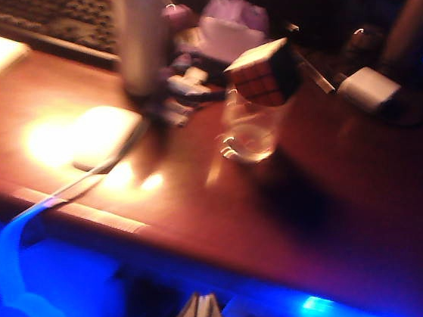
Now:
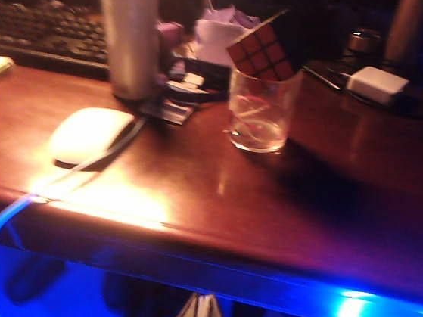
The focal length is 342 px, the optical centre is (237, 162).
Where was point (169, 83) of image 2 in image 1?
[174, 78]
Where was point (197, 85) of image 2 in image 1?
[201, 81]
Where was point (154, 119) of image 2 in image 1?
[158, 118]
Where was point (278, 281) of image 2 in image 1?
[251, 283]
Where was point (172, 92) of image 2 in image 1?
[177, 93]
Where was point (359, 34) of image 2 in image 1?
[362, 31]
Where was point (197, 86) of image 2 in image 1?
[201, 82]
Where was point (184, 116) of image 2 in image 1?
[185, 116]
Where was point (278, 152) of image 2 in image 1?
[265, 161]
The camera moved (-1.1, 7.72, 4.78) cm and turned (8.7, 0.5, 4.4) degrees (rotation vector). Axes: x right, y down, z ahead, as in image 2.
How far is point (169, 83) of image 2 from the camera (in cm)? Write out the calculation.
Match in image 1: (174, 78)
Lens distortion: small
Corrected for the turn = (174, 78) rotated by (-8.7, -0.5, -4.4) degrees = (168, 136)
Shift in y = 136 - 83 = 53 px
Pixels from centre = 136 - 162 = -26 px
Depth = (focal length * move down - pixels from centre * move ahead) / shift = (342 * 7.72 - (-26) * 4.78) / 53 = (2640.24 - (-124.28)) / 53 = 2764.52 / 53 = 52.2 cm
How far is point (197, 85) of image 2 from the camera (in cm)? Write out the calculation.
Match in image 1: (201, 81)
Lens distortion: small
Corrected for the turn = (201, 81) rotated by (-8.7, -0.5, -4.4) degrees = (195, 137)
Shift in y = 137 - 85 = 52 px
Pixels from centre = 137 - 162 = -25 px
Depth = (focal length * move down - pixels from centre * move ahead) / shift = (342 * 7.72 - (-25) * 4.78) / 52 = (2640.24 - (-119.5)) / 52 = 2759.74 / 52 = 53.1 cm
